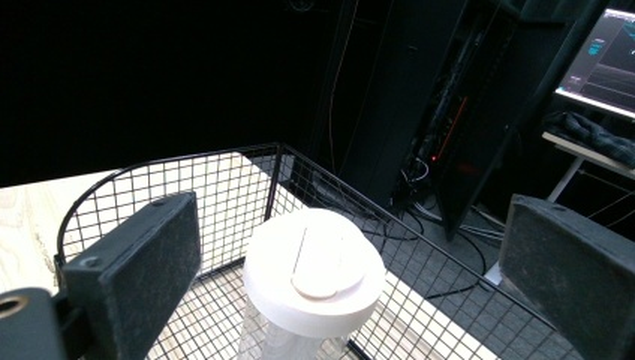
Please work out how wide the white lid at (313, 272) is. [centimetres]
7.8 centimetres wide.
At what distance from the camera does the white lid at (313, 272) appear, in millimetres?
Approximately 169 millimetres.
